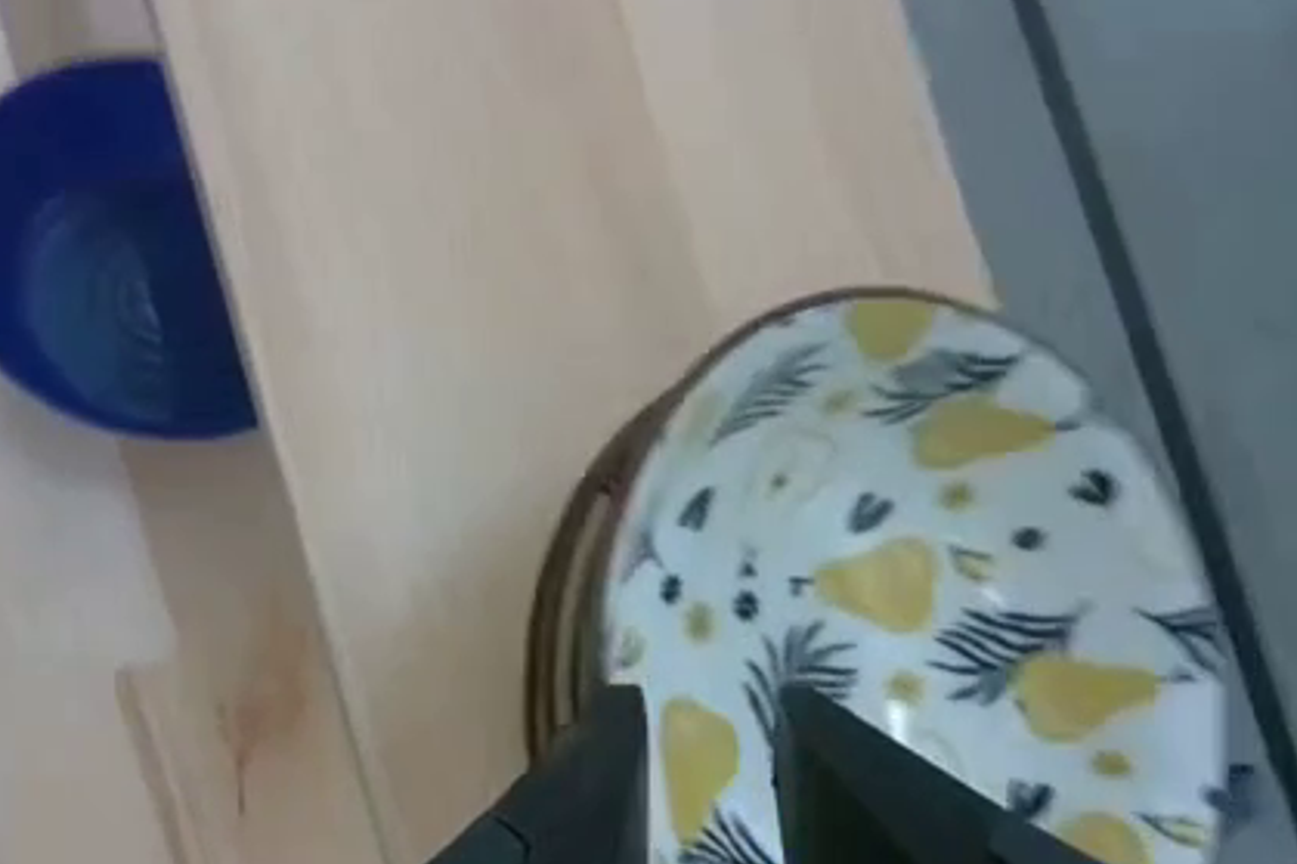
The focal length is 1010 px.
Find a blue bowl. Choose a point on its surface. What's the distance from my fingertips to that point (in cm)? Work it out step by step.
Where the fingertips would meet: at (711, 715), depth ≈ 10.9 cm
Blue bowl: at (75, 270), depth ≈ 31.5 cm
Ahead = object depth - fingertip depth = 31.5 - 10.9 = 20.6 cm
Right of the fingertips ≈ -18.0 cm
Down from the fingertips ≈ -10.4 cm
Distance = √(ahead² + right² + down²) = √(20.6² + (-18.0)² + (-10.4)²) = 29.3 cm
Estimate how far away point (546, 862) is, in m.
0.068
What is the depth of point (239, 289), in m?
0.192
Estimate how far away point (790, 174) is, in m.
0.247
